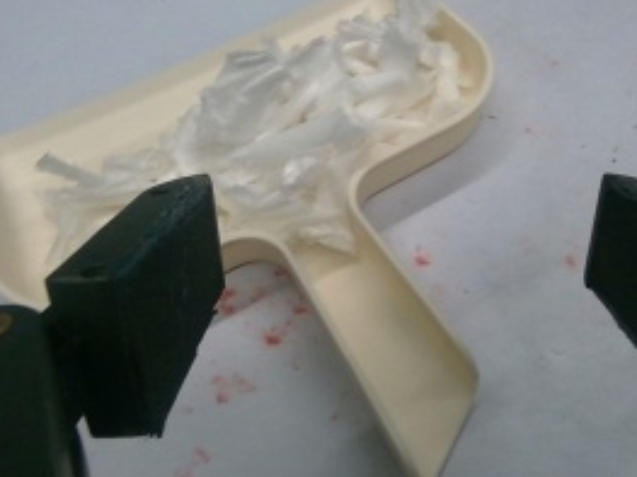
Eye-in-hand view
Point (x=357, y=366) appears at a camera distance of 0.143 meters.
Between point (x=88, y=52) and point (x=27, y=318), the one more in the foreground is point (x=27, y=318).
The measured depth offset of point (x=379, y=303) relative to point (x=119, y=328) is 0.082 meters.
